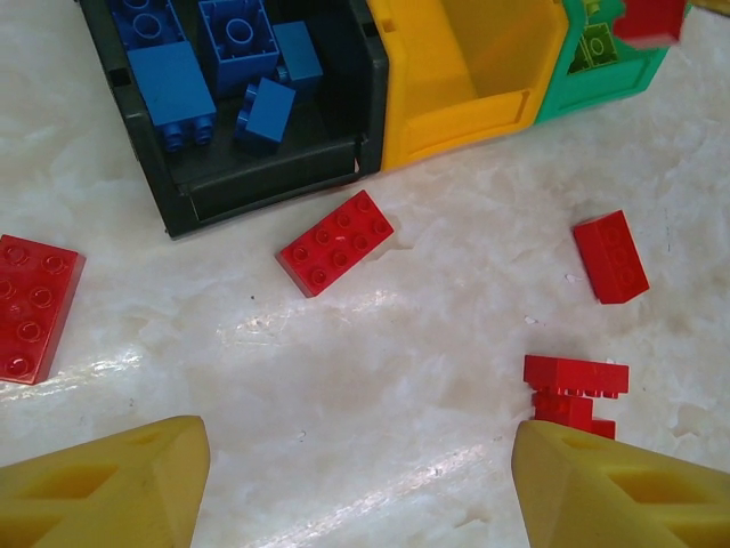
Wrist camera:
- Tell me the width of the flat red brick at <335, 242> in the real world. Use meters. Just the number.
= 0.031
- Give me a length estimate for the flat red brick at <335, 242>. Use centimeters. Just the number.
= 6.6
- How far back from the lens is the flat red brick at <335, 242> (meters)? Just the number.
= 0.256
